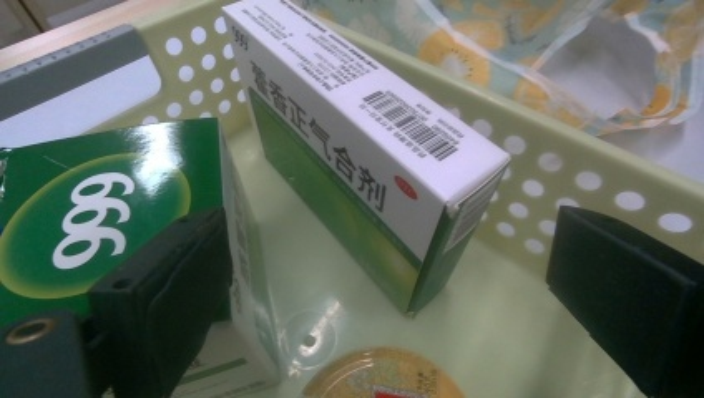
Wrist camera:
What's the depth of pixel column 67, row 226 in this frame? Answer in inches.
4.3 inches

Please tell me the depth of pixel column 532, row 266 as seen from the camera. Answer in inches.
7.0 inches

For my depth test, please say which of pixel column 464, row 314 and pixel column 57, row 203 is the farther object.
pixel column 464, row 314

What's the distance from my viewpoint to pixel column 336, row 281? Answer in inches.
7.1 inches

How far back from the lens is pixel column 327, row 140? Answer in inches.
5.4 inches

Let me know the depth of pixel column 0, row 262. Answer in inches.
4.0 inches

